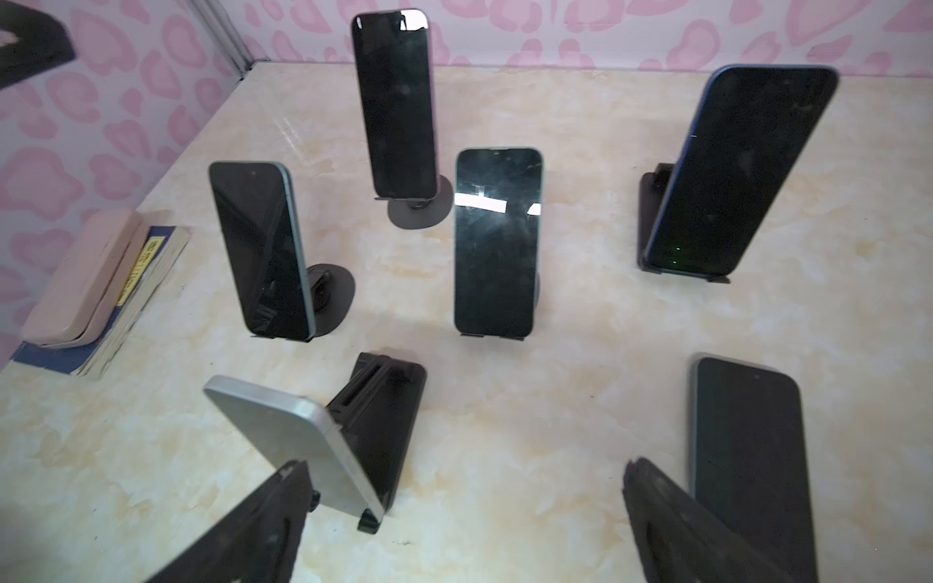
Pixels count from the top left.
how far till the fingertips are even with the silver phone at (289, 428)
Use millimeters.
58 mm
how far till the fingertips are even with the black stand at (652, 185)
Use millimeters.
299 mm
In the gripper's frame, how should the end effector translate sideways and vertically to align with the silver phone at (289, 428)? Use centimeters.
8.6 cm left, 4.4 cm down
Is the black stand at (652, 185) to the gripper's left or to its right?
right
